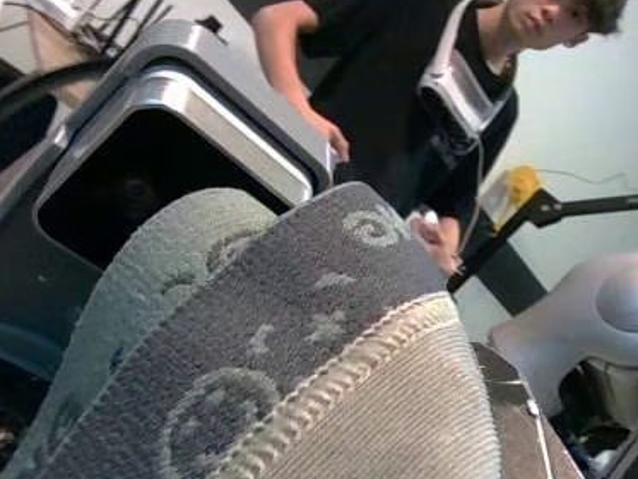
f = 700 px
What's the depth of the surface at column 488, row 416 in this frame?
0.068 m
Between the surface at column 284, row 418 and the surface at column 555, row 26, which is further from where the shot was taken?
the surface at column 555, row 26
Give the depth of the surface at column 154, row 473 relative to the camera.
0.065 m
How far apart, point to point, are the surface at column 154, row 473 and the surface at column 175, row 257?
0.027 m
what is distance of the surface at column 460, row 361 to the camera
0.069 m
How far is the surface at column 460, row 361 located from the surface at column 200, row 303?
0.028 m
Let me know the depth of the surface at column 175, row 257.
0.084 m
